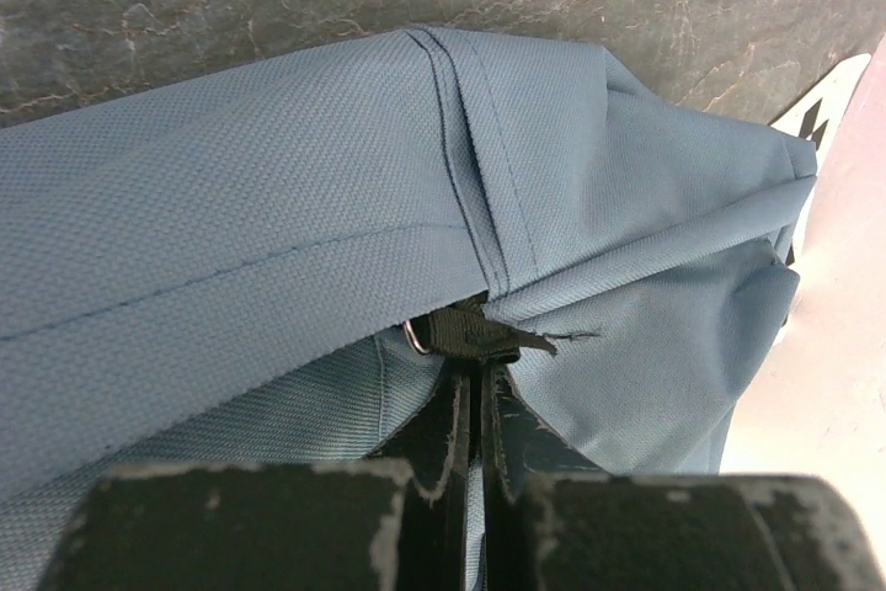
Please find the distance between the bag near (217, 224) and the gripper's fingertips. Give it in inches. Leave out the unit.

3.3

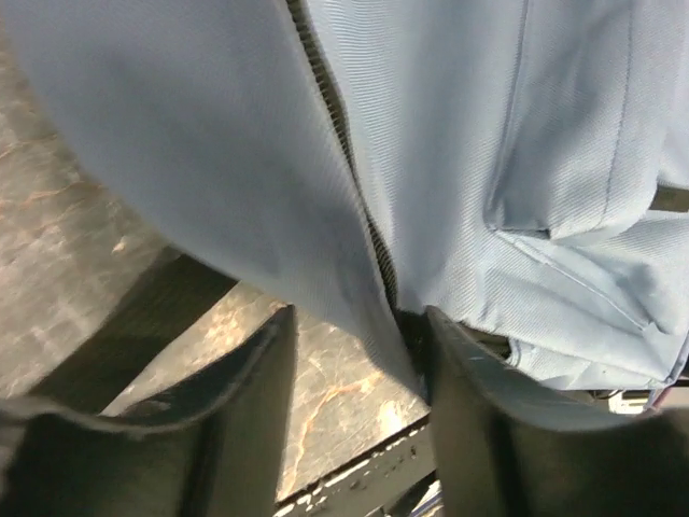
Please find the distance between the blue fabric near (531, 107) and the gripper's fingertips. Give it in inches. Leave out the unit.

4.7

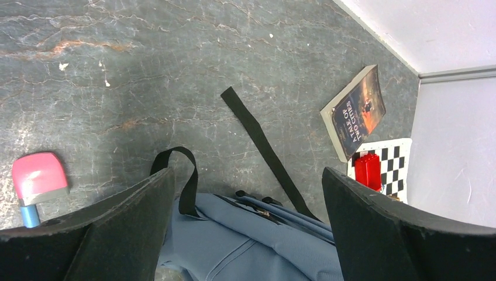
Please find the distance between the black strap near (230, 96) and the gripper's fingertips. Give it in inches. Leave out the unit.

11.5

